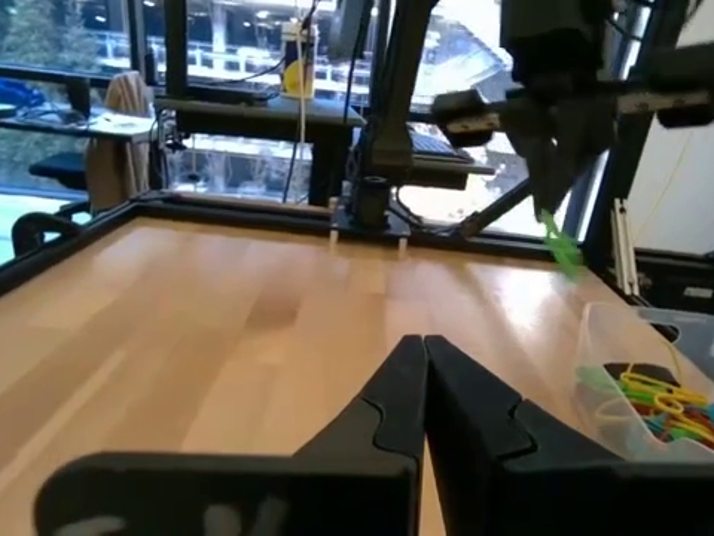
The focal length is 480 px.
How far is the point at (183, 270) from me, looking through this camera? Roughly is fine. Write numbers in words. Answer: fifty-eight centimetres
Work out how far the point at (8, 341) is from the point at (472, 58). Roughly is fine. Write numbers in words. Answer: two hundred thirty-nine centimetres
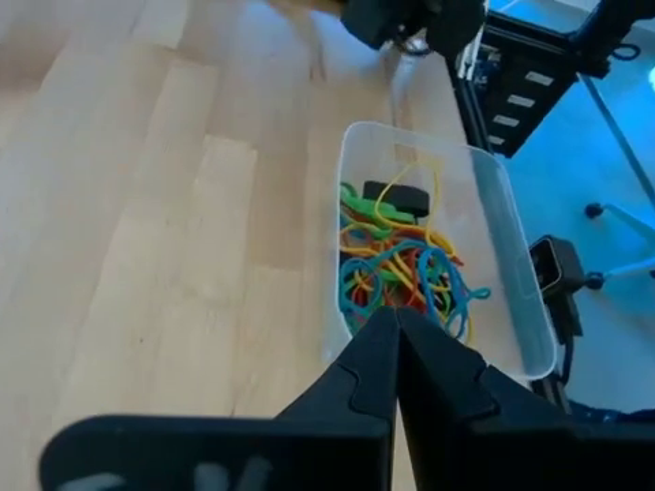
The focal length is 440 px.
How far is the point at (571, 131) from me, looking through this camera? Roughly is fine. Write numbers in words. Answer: two hundred thirty centimetres
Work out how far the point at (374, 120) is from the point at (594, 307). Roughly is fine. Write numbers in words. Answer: one hundred forty-eight centimetres
